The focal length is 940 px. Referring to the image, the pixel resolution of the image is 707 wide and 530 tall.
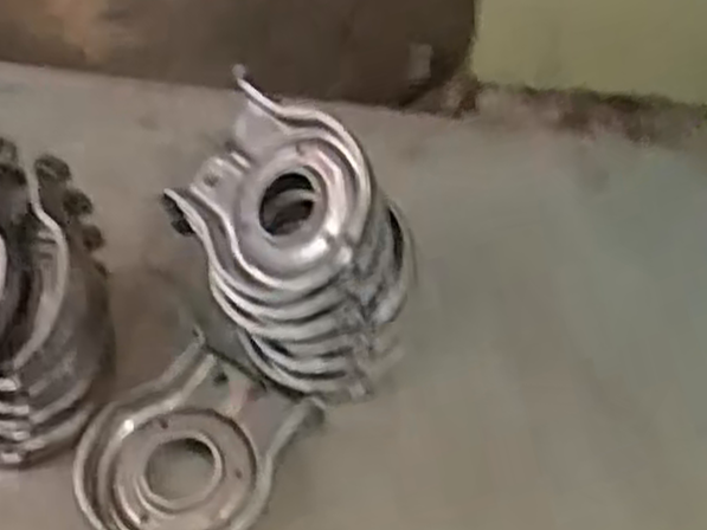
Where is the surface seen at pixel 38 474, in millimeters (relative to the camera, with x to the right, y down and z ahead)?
(-173, 116, 517)

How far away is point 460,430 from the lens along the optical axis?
0.56 metres

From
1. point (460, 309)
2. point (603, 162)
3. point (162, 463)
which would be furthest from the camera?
point (603, 162)

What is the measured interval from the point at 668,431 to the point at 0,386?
373 mm

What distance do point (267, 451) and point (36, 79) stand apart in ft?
1.34

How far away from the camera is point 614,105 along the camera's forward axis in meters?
0.75

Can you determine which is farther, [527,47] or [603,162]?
[527,47]

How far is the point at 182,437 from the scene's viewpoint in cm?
52.6

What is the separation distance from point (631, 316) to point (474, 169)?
0.542 feet

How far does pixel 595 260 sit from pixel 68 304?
33.8 cm

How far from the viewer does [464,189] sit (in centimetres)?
66.8

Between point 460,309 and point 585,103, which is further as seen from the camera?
point 585,103

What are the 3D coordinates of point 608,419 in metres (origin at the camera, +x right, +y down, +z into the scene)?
(0.152, 0.092, 0.556)

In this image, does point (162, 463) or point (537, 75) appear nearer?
point (162, 463)

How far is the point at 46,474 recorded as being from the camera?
20.32 inches

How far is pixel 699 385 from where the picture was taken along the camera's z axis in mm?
560

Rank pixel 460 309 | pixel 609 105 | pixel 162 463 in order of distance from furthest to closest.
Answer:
pixel 609 105 → pixel 460 309 → pixel 162 463

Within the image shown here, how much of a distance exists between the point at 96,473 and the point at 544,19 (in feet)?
1.61

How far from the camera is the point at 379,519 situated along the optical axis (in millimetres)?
524

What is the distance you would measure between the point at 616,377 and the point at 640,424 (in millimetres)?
32

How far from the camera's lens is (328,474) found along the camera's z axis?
0.53 metres

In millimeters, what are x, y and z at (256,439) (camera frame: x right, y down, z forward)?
(-52, 94, 501)

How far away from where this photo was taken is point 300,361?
528 millimetres
